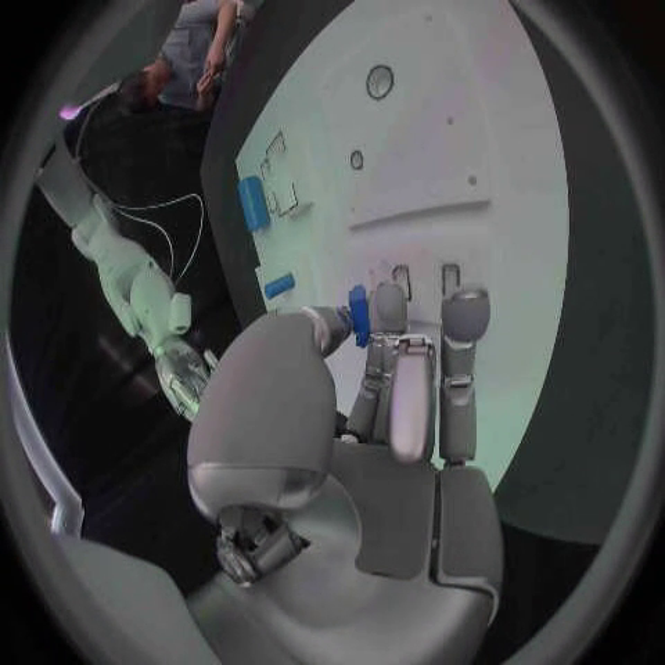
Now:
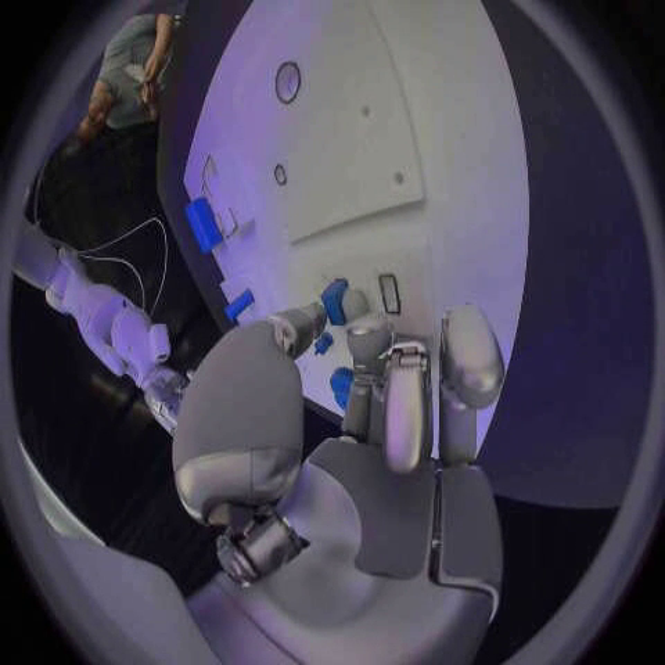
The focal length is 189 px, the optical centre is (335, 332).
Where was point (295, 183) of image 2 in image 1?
[372, 170]
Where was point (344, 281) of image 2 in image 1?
[404, 269]
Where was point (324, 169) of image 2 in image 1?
[405, 161]
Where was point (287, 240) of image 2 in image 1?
[349, 224]
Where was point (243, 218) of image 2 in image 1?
[301, 199]
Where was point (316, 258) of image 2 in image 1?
[378, 244]
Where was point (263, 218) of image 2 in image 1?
[326, 200]
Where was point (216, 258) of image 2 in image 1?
[256, 240]
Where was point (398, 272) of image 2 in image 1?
[461, 264]
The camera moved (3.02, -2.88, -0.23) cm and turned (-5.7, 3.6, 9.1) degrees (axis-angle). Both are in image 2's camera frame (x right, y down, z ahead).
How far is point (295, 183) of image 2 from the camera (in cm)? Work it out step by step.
Match in image 1: (372, 170)
Lens distortion: too large to triangulate
Depth ~ 11.0 cm
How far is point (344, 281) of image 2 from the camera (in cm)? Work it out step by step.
Match in image 1: (404, 269)
Lens distortion: too large to triangulate
Depth ~ 12.9 cm
